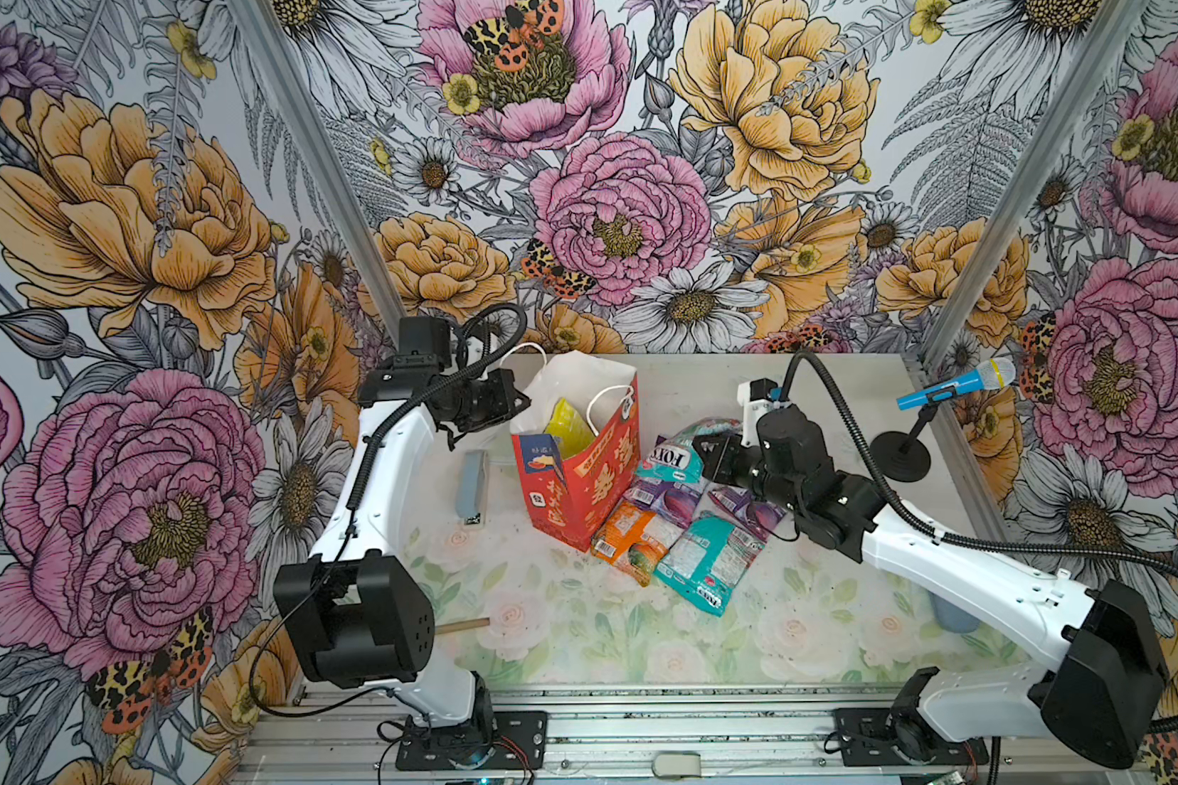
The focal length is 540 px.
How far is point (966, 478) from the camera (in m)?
1.060
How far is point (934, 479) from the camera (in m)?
1.041
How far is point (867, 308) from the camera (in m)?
1.186
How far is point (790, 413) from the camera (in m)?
0.607
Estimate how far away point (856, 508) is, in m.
0.560
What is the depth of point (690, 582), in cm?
88.2
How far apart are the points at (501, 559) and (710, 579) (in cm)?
36.0
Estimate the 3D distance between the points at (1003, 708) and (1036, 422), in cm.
59.6
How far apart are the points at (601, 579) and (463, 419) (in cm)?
37.7
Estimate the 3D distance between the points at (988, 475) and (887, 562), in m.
0.700
